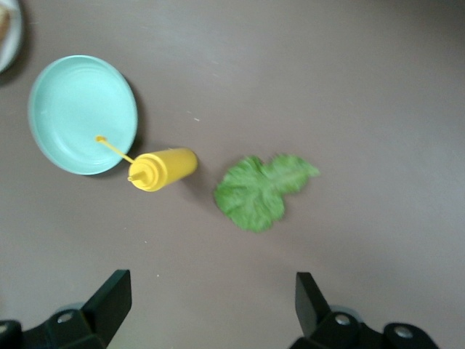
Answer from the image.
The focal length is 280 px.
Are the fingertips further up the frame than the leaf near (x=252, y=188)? no
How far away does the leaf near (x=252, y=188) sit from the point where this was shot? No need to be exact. ~18 inches
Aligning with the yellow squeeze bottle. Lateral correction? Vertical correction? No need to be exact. left by 3 inches; up by 2 inches
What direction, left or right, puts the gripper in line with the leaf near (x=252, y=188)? right
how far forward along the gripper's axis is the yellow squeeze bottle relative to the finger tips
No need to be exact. ~7 inches
